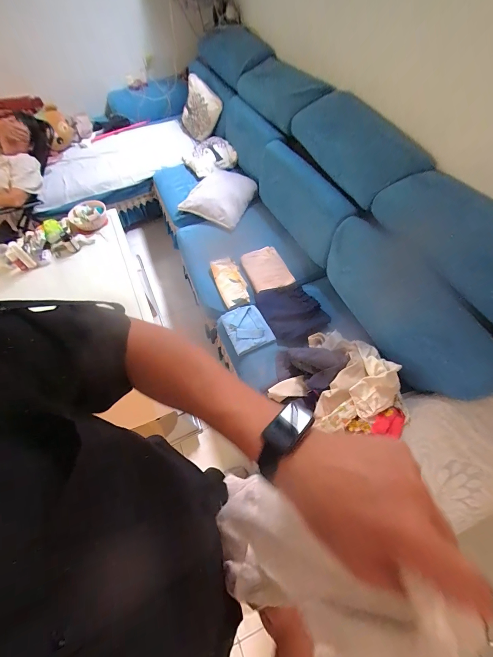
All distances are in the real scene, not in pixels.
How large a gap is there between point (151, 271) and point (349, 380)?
164.9cm

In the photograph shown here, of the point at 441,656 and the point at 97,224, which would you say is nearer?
the point at 441,656

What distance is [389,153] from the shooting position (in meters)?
1.194

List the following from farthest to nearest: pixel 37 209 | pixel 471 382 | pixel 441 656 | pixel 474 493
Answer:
pixel 37 209, pixel 471 382, pixel 474 493, pixel 441 656

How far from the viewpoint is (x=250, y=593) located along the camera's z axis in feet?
1.073

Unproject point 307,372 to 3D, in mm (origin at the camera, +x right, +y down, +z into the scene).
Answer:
(243, 174, 1114)

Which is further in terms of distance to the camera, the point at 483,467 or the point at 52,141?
the point at 52,141

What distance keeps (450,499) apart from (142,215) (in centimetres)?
253.1

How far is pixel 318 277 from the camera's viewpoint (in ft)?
4.834

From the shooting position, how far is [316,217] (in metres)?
1.537

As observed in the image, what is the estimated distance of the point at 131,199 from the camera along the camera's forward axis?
2214 millimetres

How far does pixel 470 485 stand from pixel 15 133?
2.689 metres

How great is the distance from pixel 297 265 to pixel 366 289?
42.0 centimetres

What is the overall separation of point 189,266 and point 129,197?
861 millimetres

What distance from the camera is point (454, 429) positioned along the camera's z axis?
34.76 inches

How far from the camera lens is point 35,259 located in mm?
1573

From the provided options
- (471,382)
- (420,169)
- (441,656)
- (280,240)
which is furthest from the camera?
(280,240)

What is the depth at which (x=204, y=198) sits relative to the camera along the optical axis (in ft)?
5.606

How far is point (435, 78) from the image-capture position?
142.0cm

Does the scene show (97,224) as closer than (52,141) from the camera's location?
Yes

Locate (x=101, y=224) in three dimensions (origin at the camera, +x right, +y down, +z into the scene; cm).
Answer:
(-85.5, -61.4, 165.2)

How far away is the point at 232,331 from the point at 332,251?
64.0 centimetres

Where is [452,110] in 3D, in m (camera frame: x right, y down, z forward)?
(0.914, -0.966, 1.242)
